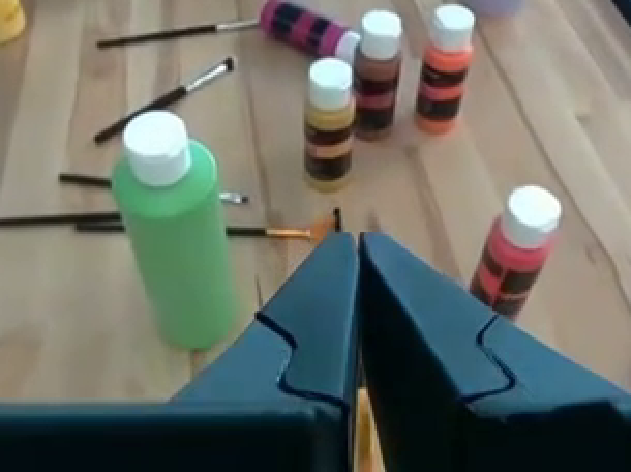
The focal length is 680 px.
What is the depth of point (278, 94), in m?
0.55
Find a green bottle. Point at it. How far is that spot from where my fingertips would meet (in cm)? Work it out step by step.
Where the fingertips would meet: at (372, 265), depth ~ 10.9 cm
Green bottle: at (174, 241), depth ~ 31.7 cm
Forward = object depth - fingertip depth = 31.7 - 10.9 = 20.8 cm
Right of the fingertips ~ -7.3 cm
Down from the fingertips ~ 2.4 cm
Straight-line distance = sqrt(forward**2 + right**2 + down**2) = sqrt(20.8**2 + (-7.3)**2 + 2.4**2) = 22.2 cm
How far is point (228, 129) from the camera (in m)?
0.52
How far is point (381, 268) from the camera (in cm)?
9.2
